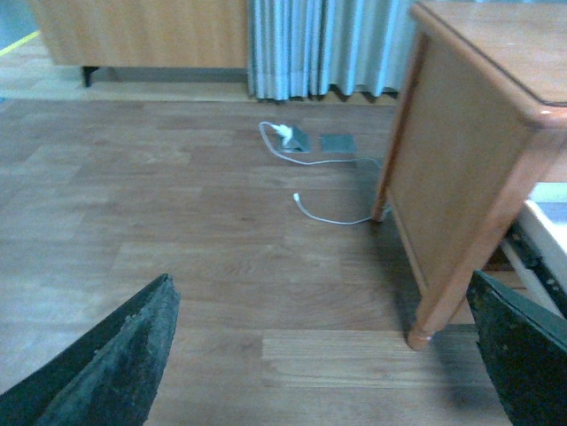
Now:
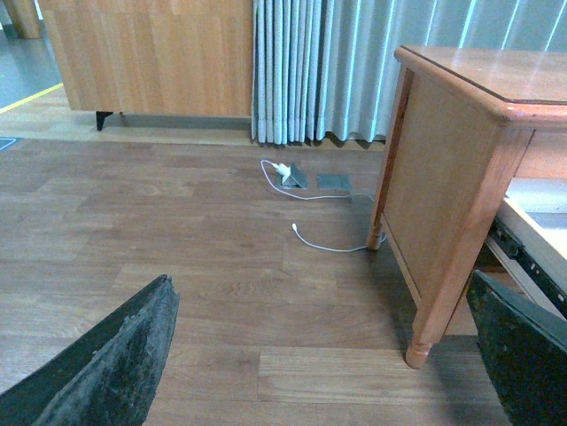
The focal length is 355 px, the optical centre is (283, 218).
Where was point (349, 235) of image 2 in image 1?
[353, 205]
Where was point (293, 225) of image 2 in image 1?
[295, 195]
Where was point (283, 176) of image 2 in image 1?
[284, 137]
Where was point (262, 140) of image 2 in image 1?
[261, 96]
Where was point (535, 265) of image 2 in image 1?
[553, 281]
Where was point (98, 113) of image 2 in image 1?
[84, 67]
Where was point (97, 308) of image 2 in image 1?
[98, 291]
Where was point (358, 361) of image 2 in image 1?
[360, 343]
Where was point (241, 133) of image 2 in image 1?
[238, 86]
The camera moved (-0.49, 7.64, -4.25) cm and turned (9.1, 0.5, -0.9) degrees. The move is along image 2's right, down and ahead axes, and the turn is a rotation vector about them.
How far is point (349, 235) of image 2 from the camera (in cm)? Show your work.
Same point in image 1: (353, 205)
Lens distortion: small
Without the rotation = (353, 205) rotated by (-9.1, -0.5, 0.9) degrees = (350, 263)
Disparity in y = 263 - 235 = 28 px
Pixels from centre = 263 - 218 = 45 px
Depth = (focal length × move down - pixels from centre × move ahead) / disparity = (355 × 7.64 - 45 × (-4.25)) / 28 = (2712.2 - (-191.25)) / 28 = 2903.45 / 28 = 103.7 cm
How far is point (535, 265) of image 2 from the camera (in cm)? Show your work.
Same point in image 1: (553, 281)
Lens distortion: small
Without the rotation = (553, 281) rotated by (-9.1, -0.5, 0.9) degrees = (558, 345)
Disparity in y = 345 - 265 = 80 px
Pixels from centre = 345 - 218 = 127 px
Depth = (focal length × move down - pixels from centre × move ahead) / disparity = (355 × 7.64 - 127 × (-4.25)) / 80 = (2712.2 - (-539.75)) / 80 = 3251.95 / 80 = 40.6 cm
